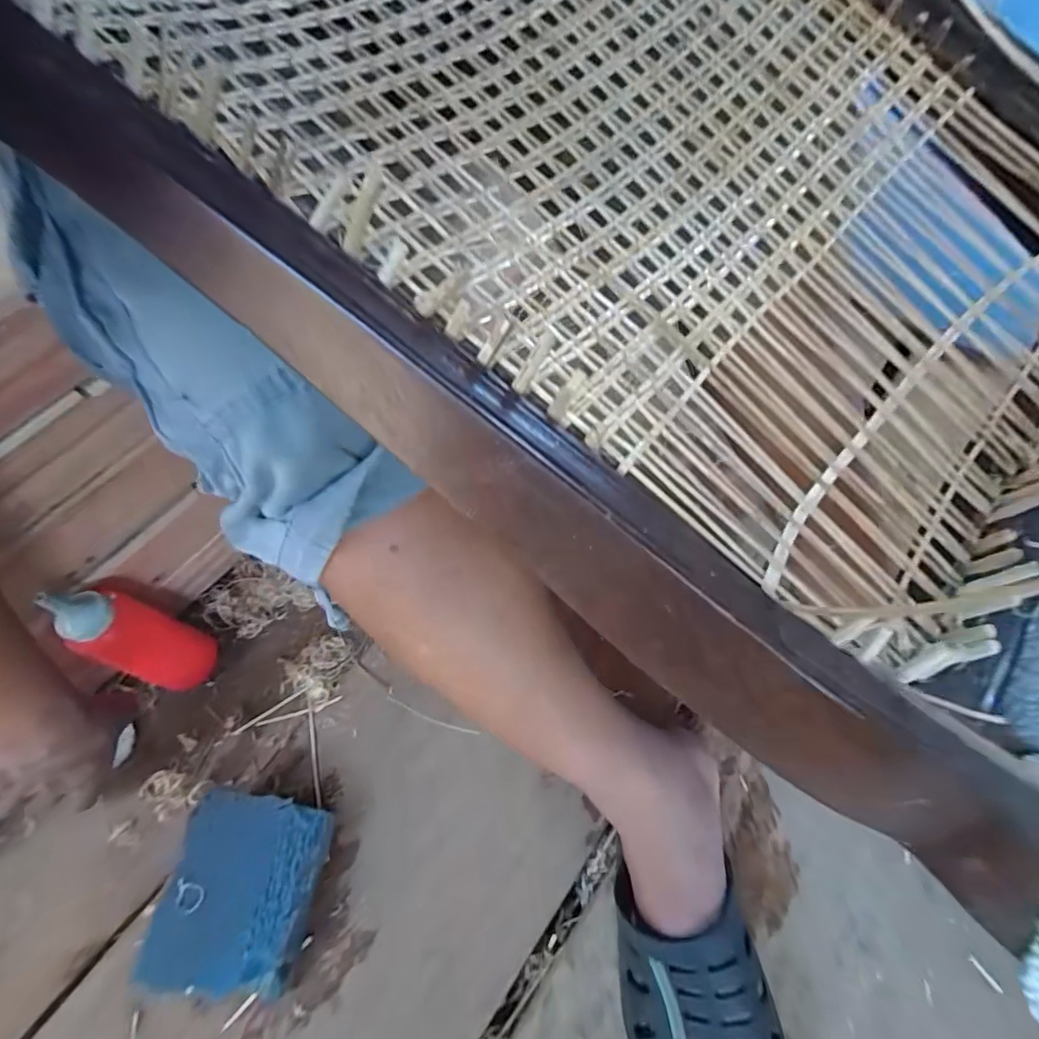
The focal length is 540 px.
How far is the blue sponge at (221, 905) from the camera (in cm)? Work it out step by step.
Endpoints: (268, 794), (209, 997)
Actual size ≈ 15.1 cm
Size in the image = √((268 − 209)² + (997 − 794)²) = 211 px
Depth = focal length × actual size / size in the image = 540 × 15.1 / 211 = 38.6 cm
